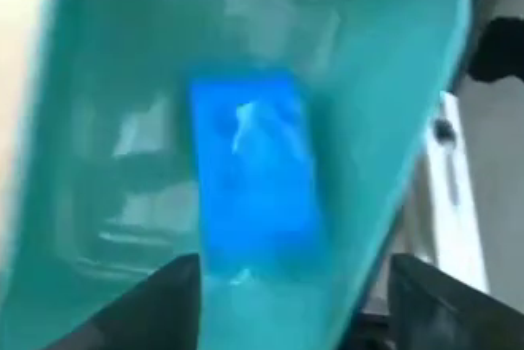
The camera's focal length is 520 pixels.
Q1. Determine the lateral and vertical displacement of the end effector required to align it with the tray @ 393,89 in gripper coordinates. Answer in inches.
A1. right 1.3, then up 1.2

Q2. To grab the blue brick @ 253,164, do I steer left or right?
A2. left

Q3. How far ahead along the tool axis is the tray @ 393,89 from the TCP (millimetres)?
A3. 61

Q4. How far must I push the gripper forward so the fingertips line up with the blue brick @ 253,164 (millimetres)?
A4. 58

